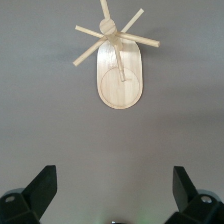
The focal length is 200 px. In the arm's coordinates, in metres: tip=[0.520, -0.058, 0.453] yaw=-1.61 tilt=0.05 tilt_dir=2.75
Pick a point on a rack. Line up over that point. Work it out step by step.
Rack: at (118, 61)
Spot straight below the gripper: (126, 103)
Error right in the image: about -0.013 m
Error up in the image: about 0.119 m
Image right, in the arm's axes = (cos(yaw), sin(yaw)) = (cos(-1.61), sin(-1.61)) = (-0.039, -0.999)
Image up, in the arm's axes = (-sin(yaw), cos(yaw)) = (0.999, -0.039)
Move = error right * image right + error up * image up = -0.013 * (-0.039, -0.999) + 0.119 * (0.999, -0.039) = (0.119, 0.008) m
New position = tip + move = (0.520, -0.058) + (0.119, 0.008) = (0.639, -0.050) m
Length of the move = sqrt(0.119^2 + 0.008^2) = 0.119 m
Lined up to begin with (within 0.02 m)? 0.119 >= 0.02, so no
